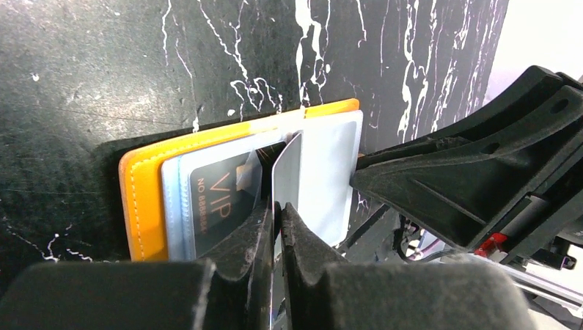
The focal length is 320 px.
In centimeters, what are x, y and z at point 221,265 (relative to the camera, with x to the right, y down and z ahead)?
(-1.7, 2.4, 7.5)

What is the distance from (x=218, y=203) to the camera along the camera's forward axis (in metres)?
0.128

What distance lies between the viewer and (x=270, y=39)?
0.139 meters

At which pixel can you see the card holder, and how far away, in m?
[144, 200], 0.102 m

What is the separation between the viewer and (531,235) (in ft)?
0.561

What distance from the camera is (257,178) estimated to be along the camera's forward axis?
5.81 inches

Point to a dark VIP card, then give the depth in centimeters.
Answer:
[213, 204], 12.6 centimeters

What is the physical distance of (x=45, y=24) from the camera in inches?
3.06

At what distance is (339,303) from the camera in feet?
0.108

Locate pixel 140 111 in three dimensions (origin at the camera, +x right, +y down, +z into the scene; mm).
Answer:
(-50, -18, 103)

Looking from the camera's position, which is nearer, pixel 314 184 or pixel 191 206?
pixel 191 206

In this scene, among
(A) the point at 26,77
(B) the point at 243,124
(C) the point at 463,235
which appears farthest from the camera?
(C) the point at 463,235

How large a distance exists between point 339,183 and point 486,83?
0.499 metres

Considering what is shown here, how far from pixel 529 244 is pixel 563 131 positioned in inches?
2.46

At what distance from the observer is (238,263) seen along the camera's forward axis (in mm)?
76

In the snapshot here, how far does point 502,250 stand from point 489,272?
0.183m

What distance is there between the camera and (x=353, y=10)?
18.3 cm

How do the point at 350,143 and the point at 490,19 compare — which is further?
the point at 490,19
